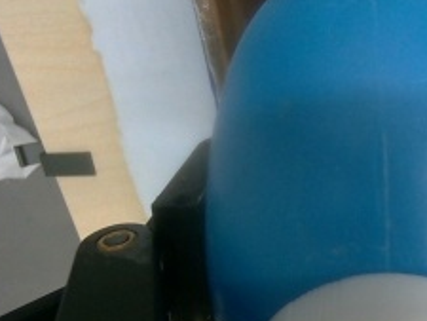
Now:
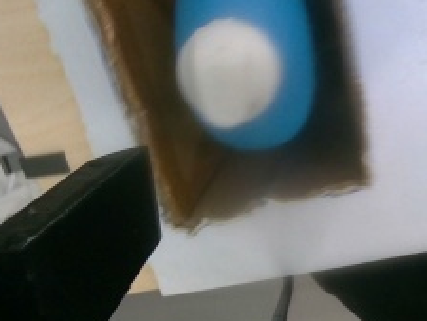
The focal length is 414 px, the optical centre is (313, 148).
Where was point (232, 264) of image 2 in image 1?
hidden
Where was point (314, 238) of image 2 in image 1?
hidden
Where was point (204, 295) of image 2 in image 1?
hidden
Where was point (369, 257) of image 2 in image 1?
hidden
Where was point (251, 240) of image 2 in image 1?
hidden
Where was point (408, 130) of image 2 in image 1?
out of view
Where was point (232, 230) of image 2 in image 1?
hidden
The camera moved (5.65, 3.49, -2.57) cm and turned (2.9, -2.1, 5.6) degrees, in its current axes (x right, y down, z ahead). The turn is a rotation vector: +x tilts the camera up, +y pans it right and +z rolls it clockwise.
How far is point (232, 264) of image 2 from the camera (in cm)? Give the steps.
In image 1: hidden, so can't triangulate
Depth by eye ≈ 38.5 cm
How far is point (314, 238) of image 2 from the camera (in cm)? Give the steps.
In image 1: hidden, so can't triangulate
Depth by eye ≈ 37.2 cm
